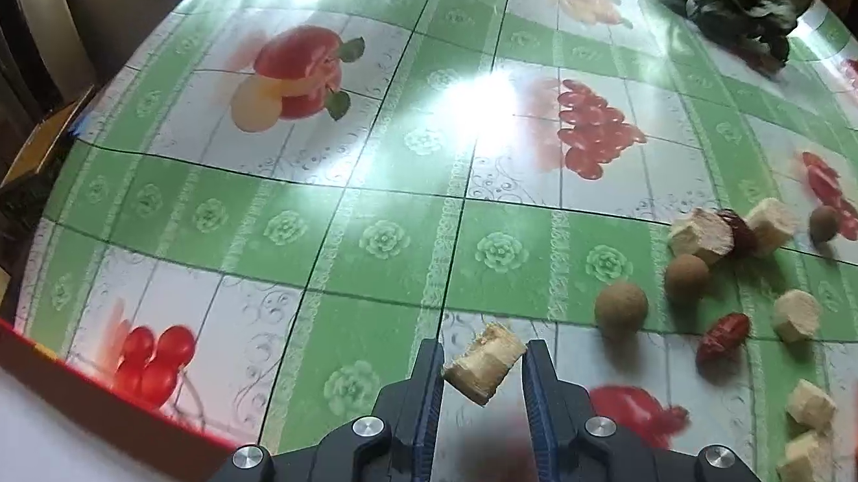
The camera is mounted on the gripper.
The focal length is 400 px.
Which has the lower depth value, the pale cut chunk at <484, 364> or the tablecloth at <382, 238>?
A: the pale cut chunk B: the tablecloth

A

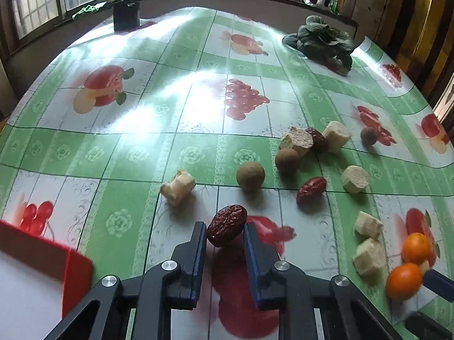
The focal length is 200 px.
Which has the lower depth value, the red tray at <76, 273> or the brown round fruit at <250, 176>?
A: the red tray B: the brown round fruit

A

